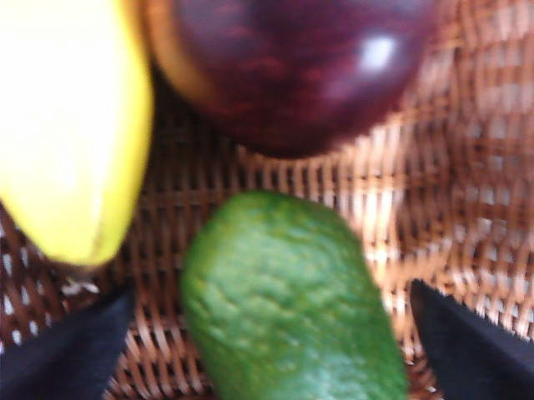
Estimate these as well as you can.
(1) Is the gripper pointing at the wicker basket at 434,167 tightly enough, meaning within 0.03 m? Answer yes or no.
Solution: no
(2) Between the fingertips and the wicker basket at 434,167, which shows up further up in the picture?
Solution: the wicker basket at 434,167
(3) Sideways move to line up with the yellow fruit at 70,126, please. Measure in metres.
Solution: left by 0.047 m
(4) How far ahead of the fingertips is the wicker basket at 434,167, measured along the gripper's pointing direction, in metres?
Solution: 0.029 m
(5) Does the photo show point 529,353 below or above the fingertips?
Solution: below
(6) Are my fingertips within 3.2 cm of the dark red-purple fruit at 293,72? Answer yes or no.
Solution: no
